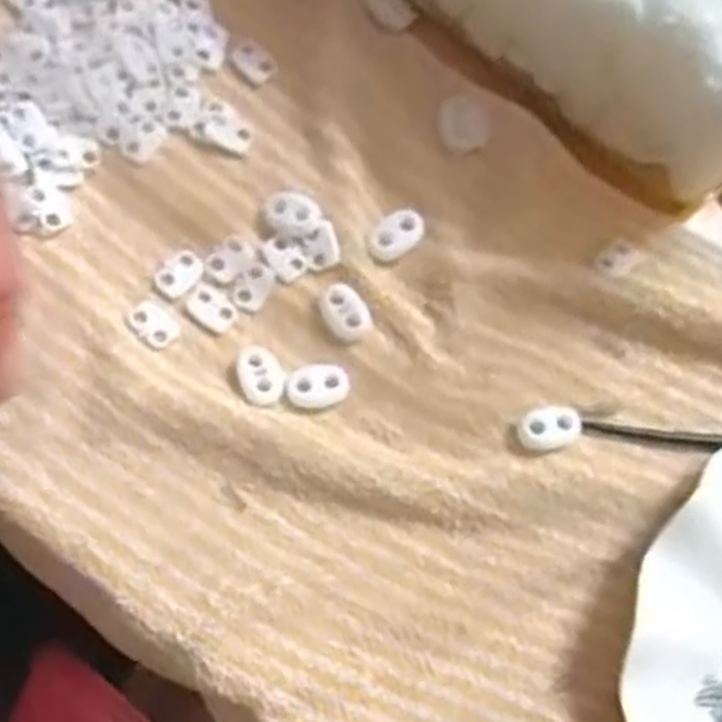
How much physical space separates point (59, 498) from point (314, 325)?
4.46 inches

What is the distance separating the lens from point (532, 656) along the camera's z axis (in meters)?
0.303

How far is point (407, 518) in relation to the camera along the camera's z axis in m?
0.315

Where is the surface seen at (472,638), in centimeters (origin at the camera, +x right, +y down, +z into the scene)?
(3.9, 9.9, 30.6)

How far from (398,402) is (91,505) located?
0.386 ft

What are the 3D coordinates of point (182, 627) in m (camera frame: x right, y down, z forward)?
(-0.062, 0.093, 0.296)

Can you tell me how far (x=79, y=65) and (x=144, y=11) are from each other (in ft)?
0.115

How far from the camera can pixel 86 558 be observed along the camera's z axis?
0.304 meters

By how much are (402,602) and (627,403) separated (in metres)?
0.113

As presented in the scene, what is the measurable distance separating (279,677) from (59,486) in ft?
0.341

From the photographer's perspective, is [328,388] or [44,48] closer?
[328,388]

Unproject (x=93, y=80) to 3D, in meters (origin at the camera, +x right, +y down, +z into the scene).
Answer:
(-0.105, -0.106, 0.366)

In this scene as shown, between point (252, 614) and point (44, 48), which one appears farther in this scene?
point (44, 48)

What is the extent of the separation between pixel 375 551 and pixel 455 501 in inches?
1.31

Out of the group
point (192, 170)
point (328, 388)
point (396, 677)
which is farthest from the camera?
point (192, 170)

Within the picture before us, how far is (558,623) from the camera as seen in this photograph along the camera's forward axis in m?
0.309

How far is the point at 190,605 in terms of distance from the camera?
0.298 metres

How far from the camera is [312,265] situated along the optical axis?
348 millimetres

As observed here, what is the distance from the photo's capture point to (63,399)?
31.7 cm

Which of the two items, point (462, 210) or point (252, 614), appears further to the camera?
point (462, 210)

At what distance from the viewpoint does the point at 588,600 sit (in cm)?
31.5

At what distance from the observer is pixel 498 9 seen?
0.346m

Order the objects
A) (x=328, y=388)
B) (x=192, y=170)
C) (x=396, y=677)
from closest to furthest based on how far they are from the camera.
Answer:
(x=396, y=677) < (x=328, y=388) < (x=192, y=170)
